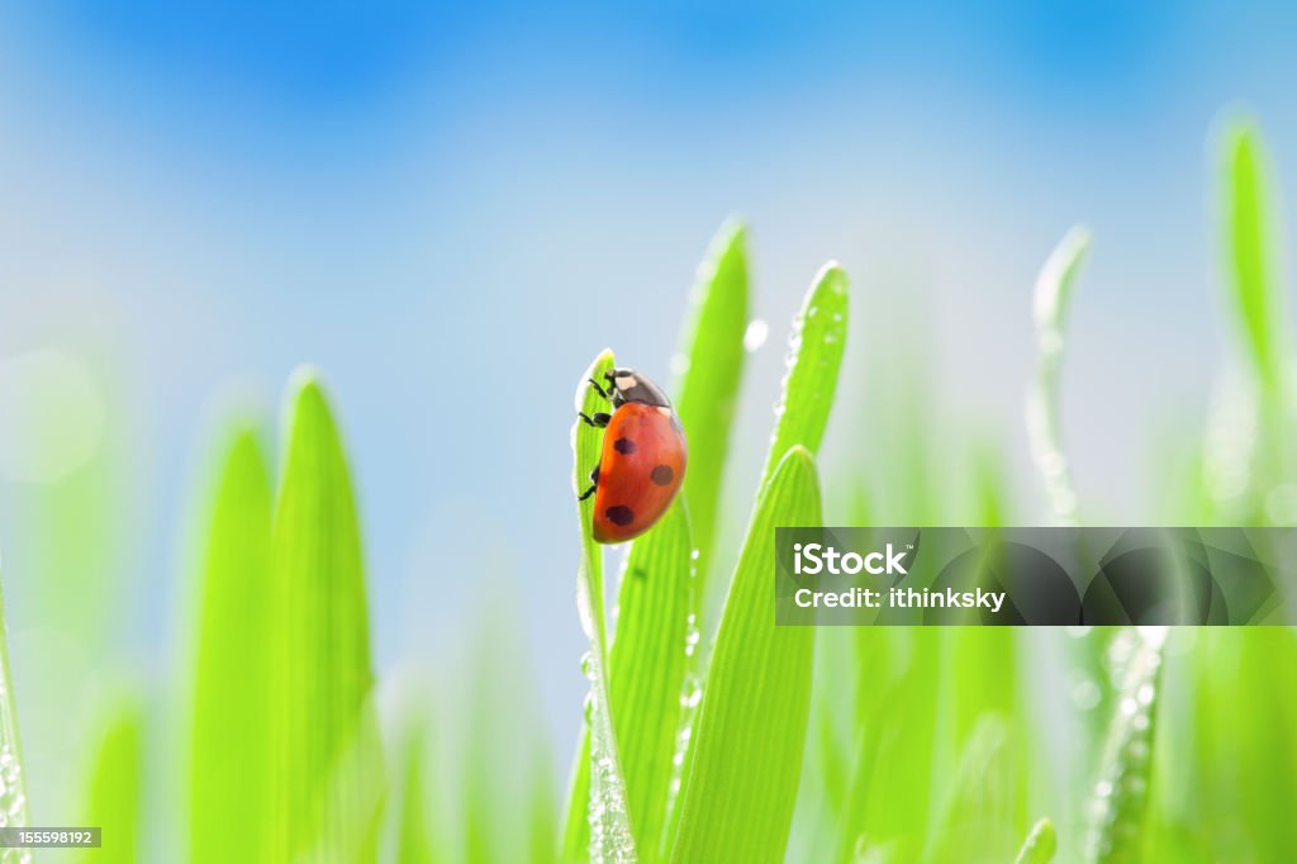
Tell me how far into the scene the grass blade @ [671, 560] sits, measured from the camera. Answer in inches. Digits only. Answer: 2.5
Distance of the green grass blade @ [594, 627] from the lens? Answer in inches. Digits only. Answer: 2.1
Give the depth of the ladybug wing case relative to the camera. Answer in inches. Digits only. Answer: 2.5
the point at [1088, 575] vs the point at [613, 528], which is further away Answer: point at [1088, 575]
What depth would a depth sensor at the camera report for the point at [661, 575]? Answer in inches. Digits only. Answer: 2.5
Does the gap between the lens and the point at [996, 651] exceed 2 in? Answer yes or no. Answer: Yes
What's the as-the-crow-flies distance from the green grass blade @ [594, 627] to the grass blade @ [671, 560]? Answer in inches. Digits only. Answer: 0.4
